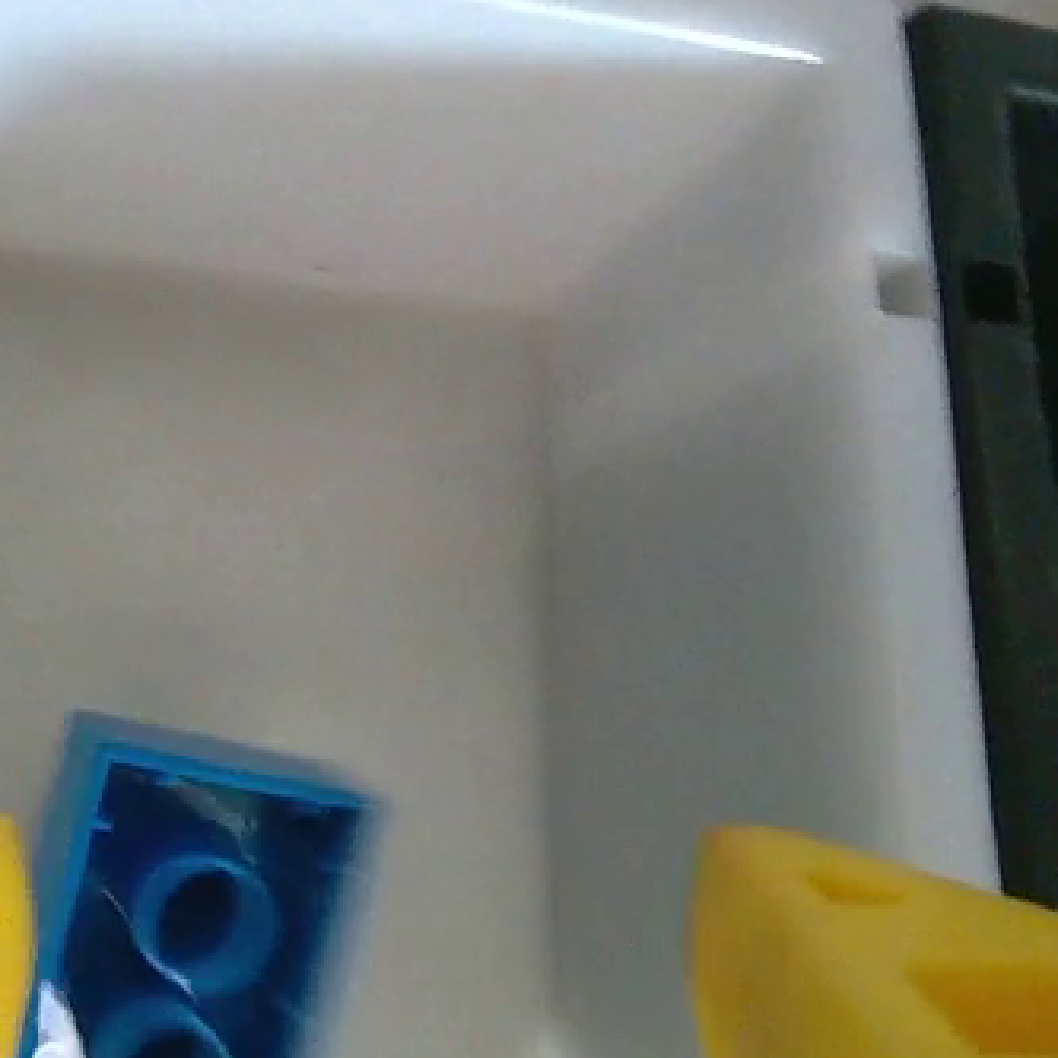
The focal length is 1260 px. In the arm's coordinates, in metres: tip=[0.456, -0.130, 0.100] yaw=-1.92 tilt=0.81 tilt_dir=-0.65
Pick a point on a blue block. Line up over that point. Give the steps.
Blue block: at (201, 862)
Where the gripper would land: (258, 871)
Error right in the image ≈ -0.006 m
Error up in the image ≈ 0.001 m
Image right, in the arm's axes = (cos(yaw), sin(yaw)) = (cos(-1.92), sin(-1.92)) = (-0.342, -0.940)
Image up, in the arm's axes = (-sin(yaw), cos(yaw)) = (0.940, -0.342)
Move = error right × image right + error up × image up = -0.006 × (-0.342, -0.940) + 0.001 × (0.940, -0.342) = (0.003, 0.005) m
Target = tip + move = (0.456, -0.130) + (0.003, 0.005) = (0.459, -0.125) m
Distance to move = √(0.003² + 0.005²) = 0.006 m
Lined up before moving (within 0.02 m)? 0.006 < 0.02, so yes
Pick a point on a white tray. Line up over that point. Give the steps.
White tray: at (252, 309)
Where the gripper would land: (258, 871)
Error right in the image ≈ 0.007 m
Error up in the image ≈ 0.079 m
Image right, in the arm's axes = (cos(yaw), sin(yaw)) = (cos(-1.92), sin(-1.92)) = (-0.342, -0.940)
Image up, in the arm's axes = (-sin(yaw), cos(yaw)) = (0.940, -0.342)
Move = error right × image right + error up × image up = 0.007 × (-0.342, -0.940) + 0.079 × (0.940, -0.342) = (0.072, -0.034) m
Target = tip + move = (0.456, -0.130) + (0.072, -0.034) = (0.528, -0.164) m
Distance to move = √(0.072² + (-0.034)²) = 0.080 m
Lined up before moving (within 0.02 m)? 0.080 ≥ 0.02, so no
